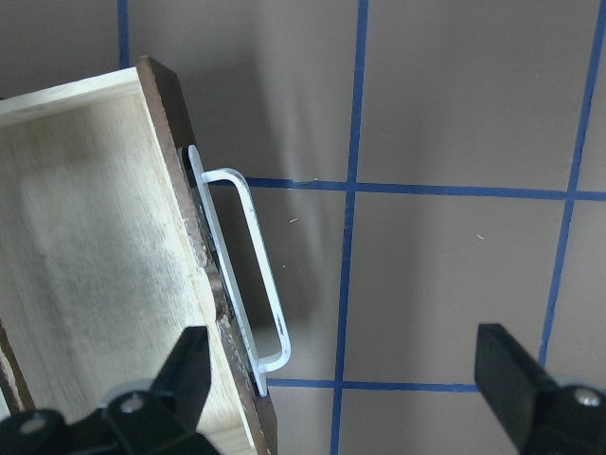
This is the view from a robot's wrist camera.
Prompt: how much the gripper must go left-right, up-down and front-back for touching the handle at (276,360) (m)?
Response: Shift 0.042 meters left, 0.109 meters down and 0.178 meters forward.

